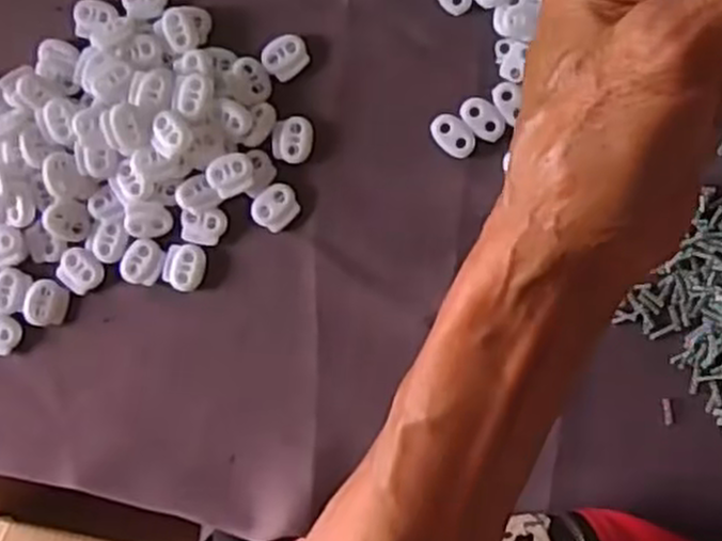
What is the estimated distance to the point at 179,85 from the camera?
0.385 metres

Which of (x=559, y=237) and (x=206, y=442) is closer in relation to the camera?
(x=559, y=237)

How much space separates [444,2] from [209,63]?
0.115 m

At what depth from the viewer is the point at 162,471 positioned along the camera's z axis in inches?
16.00

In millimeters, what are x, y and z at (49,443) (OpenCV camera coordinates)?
(-149, 82, 416)

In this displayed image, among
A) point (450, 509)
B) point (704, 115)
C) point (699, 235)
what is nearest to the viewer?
point (704, 115)

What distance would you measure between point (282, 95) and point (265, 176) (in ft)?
0.132

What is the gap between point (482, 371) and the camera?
23.7 cm

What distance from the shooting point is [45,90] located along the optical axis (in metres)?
0.398

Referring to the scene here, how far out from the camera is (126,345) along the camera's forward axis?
40.8cm

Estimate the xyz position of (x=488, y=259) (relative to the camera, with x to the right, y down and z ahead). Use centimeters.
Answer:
(3.4, -0.3, 22.0)

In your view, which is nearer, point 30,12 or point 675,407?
point 675,407

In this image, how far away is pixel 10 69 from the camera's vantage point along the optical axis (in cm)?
41.0

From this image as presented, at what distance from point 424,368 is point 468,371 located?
14 mm

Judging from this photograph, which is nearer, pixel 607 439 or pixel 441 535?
pixel 441 535

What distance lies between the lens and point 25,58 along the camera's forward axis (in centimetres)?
40.7

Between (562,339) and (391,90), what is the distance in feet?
0.638

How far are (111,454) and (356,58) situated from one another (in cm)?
22.2

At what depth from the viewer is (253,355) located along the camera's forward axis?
40.1 centimetres

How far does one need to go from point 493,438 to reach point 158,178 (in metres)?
0.217

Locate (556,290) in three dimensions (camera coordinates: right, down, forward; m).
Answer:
(0.053, 0.005, 0.221)

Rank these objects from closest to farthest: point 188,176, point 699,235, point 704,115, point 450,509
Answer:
point 704,115 → point 450,509 → point 699,235 → point 188,176

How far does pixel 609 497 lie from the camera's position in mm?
374
